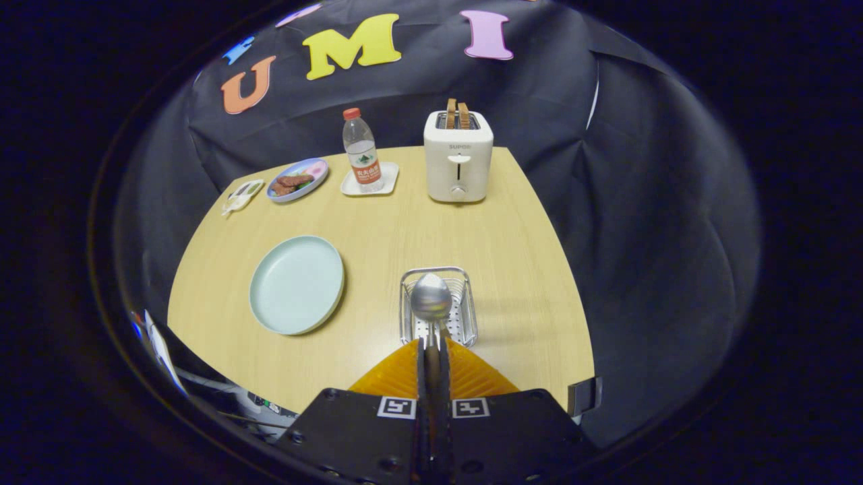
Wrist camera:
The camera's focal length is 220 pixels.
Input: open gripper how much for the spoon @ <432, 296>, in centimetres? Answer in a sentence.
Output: In reality, the spoon @ <432, 296> is 3.7 centimetres wide.
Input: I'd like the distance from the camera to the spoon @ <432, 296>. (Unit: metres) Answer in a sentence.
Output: In this image, the depth of the spoon @ <432, 296> is roughly 0.174 metres.
